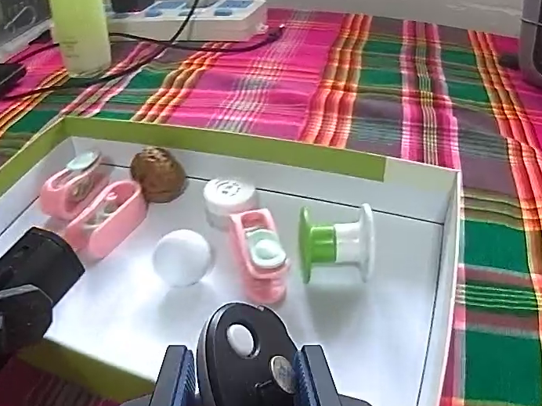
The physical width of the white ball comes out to 3 centimetres.
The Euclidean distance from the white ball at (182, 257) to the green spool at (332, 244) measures 7 centimetres.
